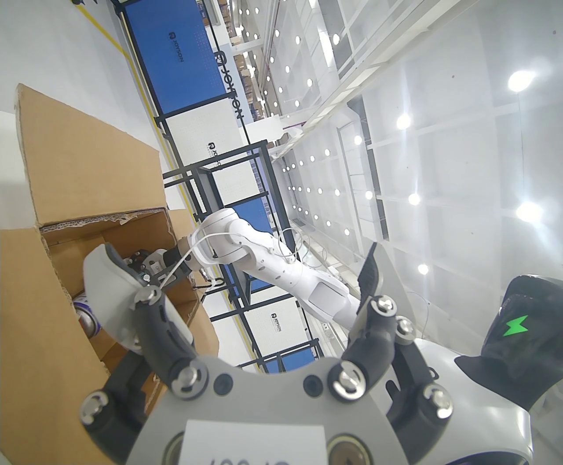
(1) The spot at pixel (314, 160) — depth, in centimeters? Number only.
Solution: 684.1
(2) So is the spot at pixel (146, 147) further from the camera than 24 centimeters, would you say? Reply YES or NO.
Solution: YES
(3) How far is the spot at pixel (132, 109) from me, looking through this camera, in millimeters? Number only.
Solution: 2205
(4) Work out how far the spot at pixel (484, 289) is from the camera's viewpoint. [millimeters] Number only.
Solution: 3742
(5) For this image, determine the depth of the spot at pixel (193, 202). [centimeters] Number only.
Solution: 316.4
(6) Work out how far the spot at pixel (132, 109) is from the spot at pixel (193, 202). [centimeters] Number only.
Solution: 133.7
